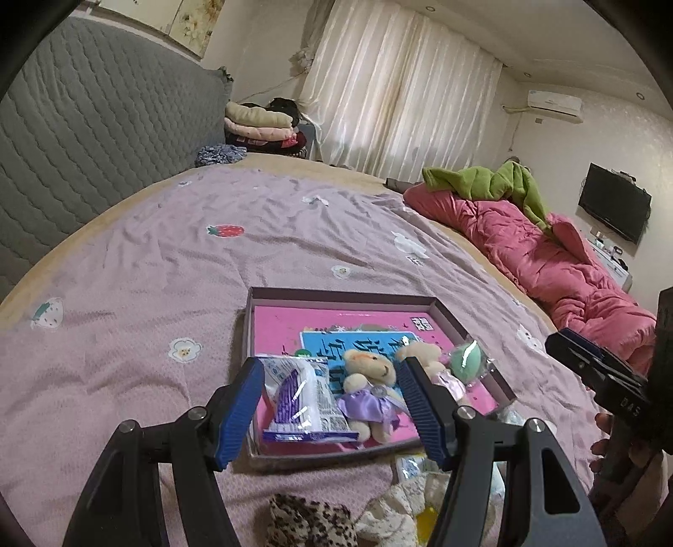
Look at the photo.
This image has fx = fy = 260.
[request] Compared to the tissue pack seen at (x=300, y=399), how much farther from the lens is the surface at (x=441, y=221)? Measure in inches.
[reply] 32.7
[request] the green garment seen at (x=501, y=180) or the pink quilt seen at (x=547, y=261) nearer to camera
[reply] pink quilt
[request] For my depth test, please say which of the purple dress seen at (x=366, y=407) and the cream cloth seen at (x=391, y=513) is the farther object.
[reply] purple dress
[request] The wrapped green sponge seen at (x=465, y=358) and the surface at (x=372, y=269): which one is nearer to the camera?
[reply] wrapped green sponge seen at (x=465, y=358)
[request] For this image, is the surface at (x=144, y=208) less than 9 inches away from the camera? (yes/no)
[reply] no
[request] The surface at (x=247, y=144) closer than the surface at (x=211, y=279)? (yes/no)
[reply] no
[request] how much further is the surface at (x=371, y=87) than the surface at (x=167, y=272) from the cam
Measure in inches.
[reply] 66.6
